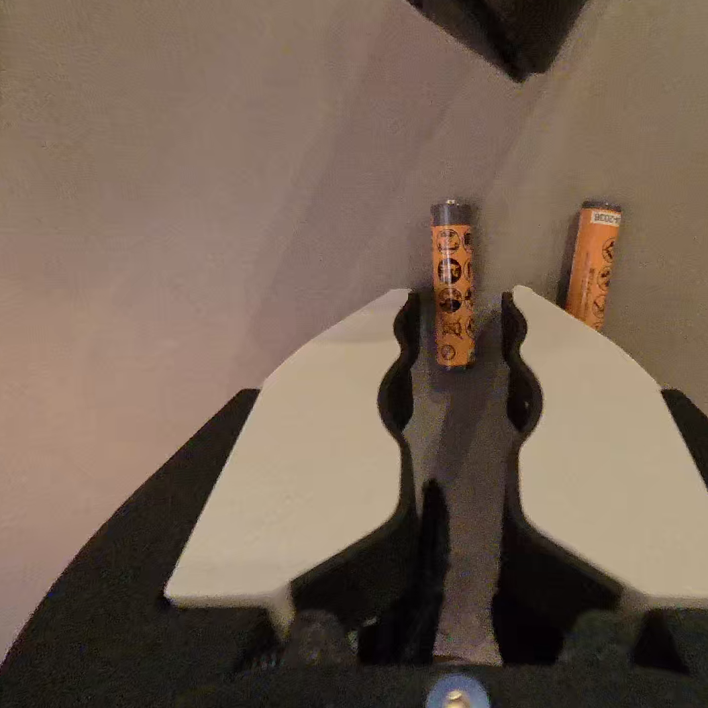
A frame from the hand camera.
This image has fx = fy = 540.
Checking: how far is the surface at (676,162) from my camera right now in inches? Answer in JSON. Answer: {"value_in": 5.1}
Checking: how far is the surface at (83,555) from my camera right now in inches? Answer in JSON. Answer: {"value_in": 3.0}
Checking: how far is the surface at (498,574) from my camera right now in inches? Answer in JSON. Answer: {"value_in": 6.2}
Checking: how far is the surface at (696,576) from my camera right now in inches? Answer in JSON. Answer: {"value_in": 2.3}
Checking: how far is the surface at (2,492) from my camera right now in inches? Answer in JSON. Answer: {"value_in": 6.7}
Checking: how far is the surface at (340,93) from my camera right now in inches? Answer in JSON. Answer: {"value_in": 5.5}
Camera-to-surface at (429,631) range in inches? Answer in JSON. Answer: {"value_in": 6.4}
